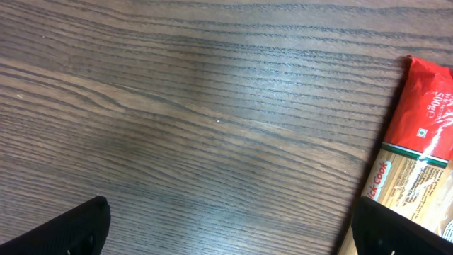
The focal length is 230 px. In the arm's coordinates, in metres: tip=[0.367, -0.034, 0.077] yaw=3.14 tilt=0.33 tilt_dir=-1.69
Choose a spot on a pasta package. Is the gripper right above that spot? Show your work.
Pasta package: pixel (409, 183)
Where the gripper would land: (222, 157)
Gap right in the picture ≈ 0.136 m
Gap up in the picture ≈ -0.014 m
Picture right, in the arm's axes = (cos(yaw), sin(yaw)) = (cos(3.14), sin(3.14)) = (-1.000, 0.002)
Picture up, in the arm's axes = (-sin(yaw), cos(yaw)) = (-0.002, -1.000)
Move = gap right × picture right + gap up × picture up = 0.136 × (-1.000, 0.002) + (-0.014) × (-0.002, -1.000) = (-0.136, 0.014) m
New position = tip + move = (0.367, -0.034) + (-0.136, 0.014) = (0.231, -0.020) m
Distance to move = √((-0.136)² + 0.014²) = 0.137 m
Lined up (within 0.02 m)? 0.137 ≥ 0.02, so no
